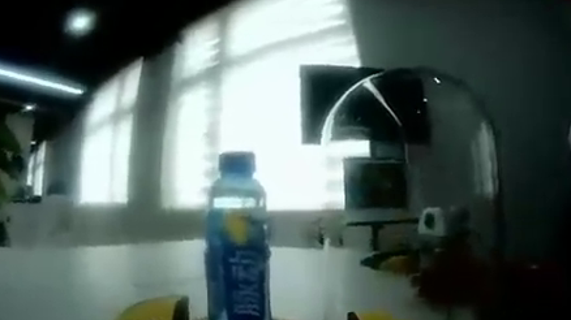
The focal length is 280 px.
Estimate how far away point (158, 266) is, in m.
0.748
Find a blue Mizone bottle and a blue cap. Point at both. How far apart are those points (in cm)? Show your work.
Blue Mizone bottle: at (236, 216), depth ≈ 26.1 cm
Blue cap: at (234, 163), depth ≈ 28.4 cm
Offset in the image plane ≈ 5.3 cm
Depth offset = 28.4 - 26.1 = 2.3 cm
Straight-line distance = sqrt(offset in the image plane^2 + depth offset^2) = sqrt(5.3^2 + 2.3^2) = 5.8 cm
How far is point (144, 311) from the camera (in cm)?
8.7
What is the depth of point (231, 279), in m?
0.257
